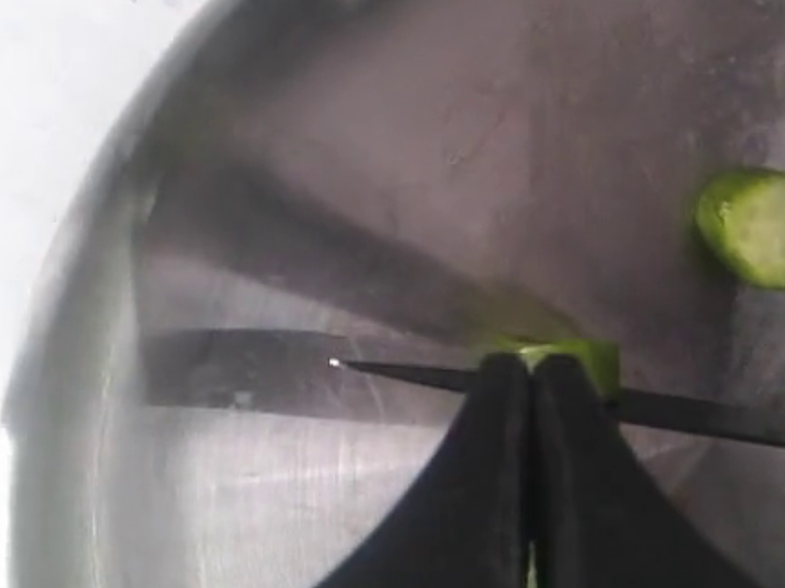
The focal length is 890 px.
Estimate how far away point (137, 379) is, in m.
0.146
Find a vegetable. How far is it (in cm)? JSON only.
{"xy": [754, 221], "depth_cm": 17.2}
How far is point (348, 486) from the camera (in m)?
0.160
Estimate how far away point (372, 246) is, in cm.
15.9
